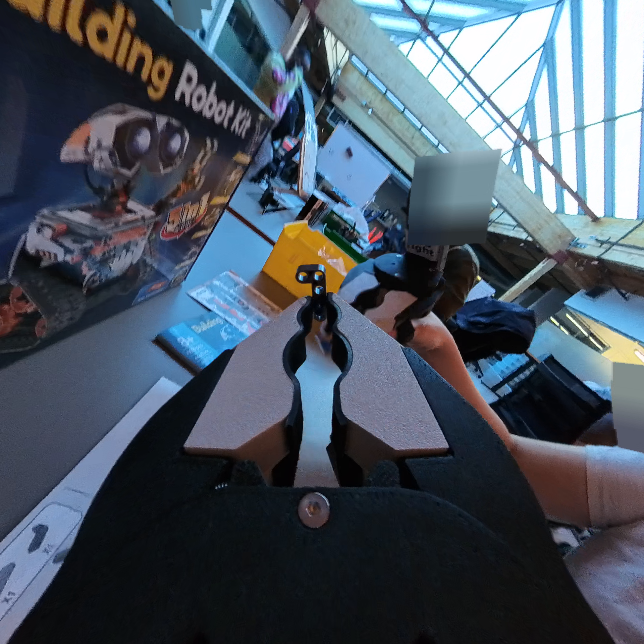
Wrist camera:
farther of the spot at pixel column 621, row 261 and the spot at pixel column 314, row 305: spot at pixel column 621, row 261
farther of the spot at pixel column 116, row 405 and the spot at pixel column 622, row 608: spot at pixel column 622, row 608
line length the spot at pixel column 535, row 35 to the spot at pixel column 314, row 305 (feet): 25.3
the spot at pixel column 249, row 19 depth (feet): 16.1
